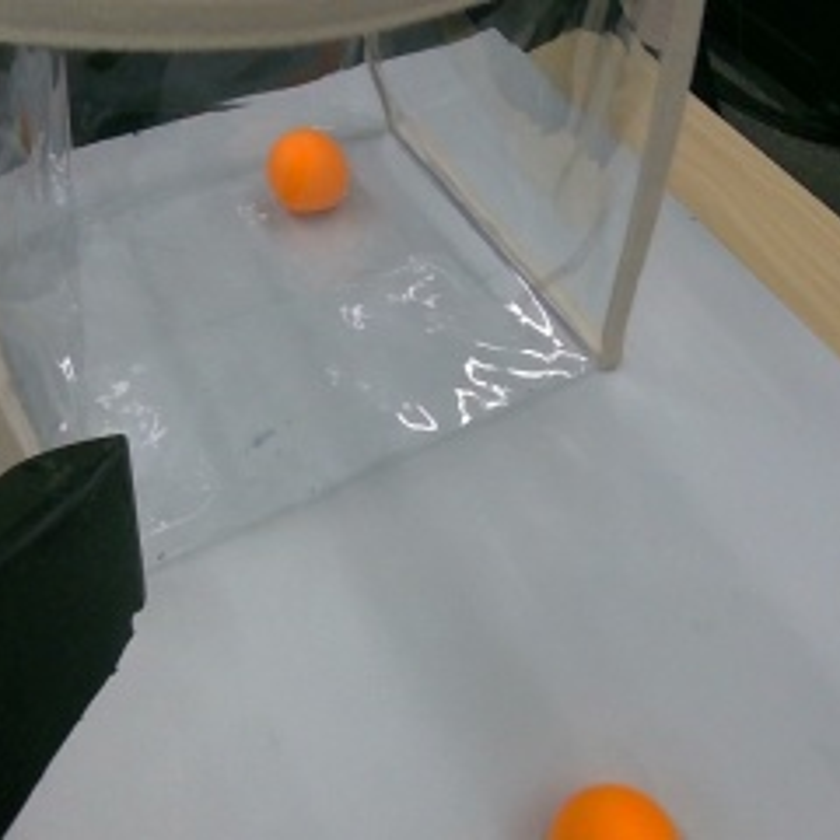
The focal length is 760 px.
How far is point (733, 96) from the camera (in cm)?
152.0
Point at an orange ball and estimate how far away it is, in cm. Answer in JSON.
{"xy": [306, 169], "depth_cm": 39.0}
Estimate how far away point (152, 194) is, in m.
0.404
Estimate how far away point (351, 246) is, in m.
0.389
